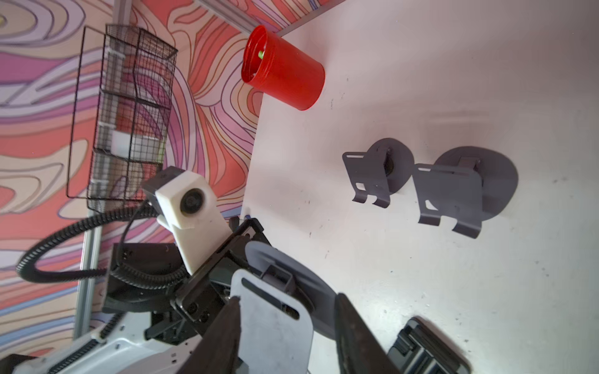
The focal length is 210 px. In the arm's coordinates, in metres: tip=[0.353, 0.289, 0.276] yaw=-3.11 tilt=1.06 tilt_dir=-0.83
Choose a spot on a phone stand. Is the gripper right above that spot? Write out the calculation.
Phone stand: at (275, 326)
Going straight down, the gripper lands at: (452, 270)
Gap right in the picture ~ -0.028 m
Gap up in the picture ~ -0.017 m
Picture right, in the arm's axes = (cos(yaw), sin(yaw)) = (cos(-3.11), sin(-3.11)) = (-1.000, -0.032)
Picture up, in the arm's axes = (-sin(yaw), cos(yaw)) = (0.032, -1.000)
Move = gap right * picture right + gap up * picture up = -0.028 * (-1.000, -0.032) + (-0.017) * (0.032, -1.000) = (0.027, 0.018) m
Goal = tip + move = (0.353, 0.289) + (0.027, 0.018) = (0.380, 0.307) m
Length of the move = sqrt(0.027**2 + 0.018**2) = 0.032 m
Lined up (within 0.02 m)? 0.032 >= 0.02, so no
